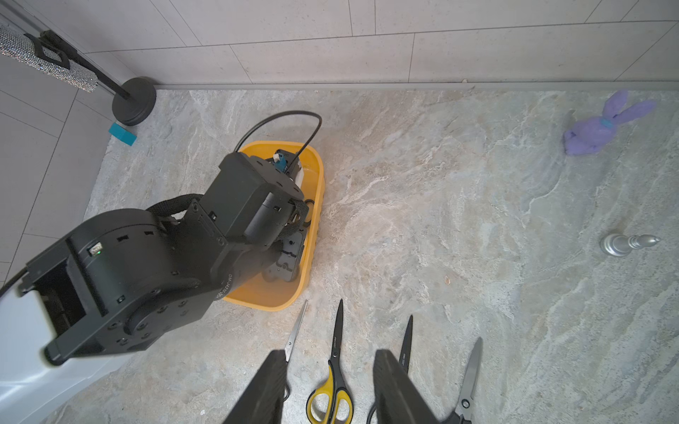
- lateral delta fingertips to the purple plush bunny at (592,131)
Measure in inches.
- Right: 13.4 in
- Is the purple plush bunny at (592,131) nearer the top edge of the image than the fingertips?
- Yes
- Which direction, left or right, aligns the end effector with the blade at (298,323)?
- Left
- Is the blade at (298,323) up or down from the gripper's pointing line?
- Down
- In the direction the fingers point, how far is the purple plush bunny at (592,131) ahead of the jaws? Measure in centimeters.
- 26.8 cm
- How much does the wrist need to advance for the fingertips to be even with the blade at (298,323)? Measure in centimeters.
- 22.4 cm
